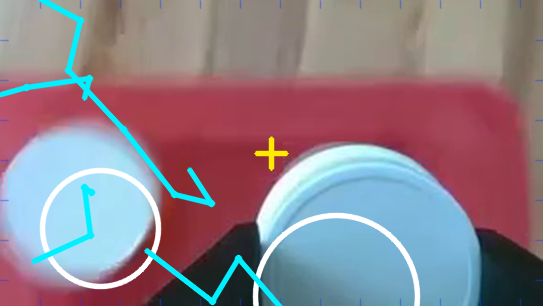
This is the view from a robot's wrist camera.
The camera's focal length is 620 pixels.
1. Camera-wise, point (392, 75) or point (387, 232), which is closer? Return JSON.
{"answer": "point (387, 232)"}
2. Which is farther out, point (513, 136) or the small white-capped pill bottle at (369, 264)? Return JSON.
{"answer": "point (513, 136)"}
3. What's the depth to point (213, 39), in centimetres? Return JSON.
{"answer_cm": 25.9}
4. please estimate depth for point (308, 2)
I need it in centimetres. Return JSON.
{"answer_cm": 26.2}
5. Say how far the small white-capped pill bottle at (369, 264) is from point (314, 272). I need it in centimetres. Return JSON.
{"answer_cm": 0.9}
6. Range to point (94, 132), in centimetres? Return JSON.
{"answer_cm": 19.0}
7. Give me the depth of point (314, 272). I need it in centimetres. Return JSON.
{"answer_cm": 9.4}
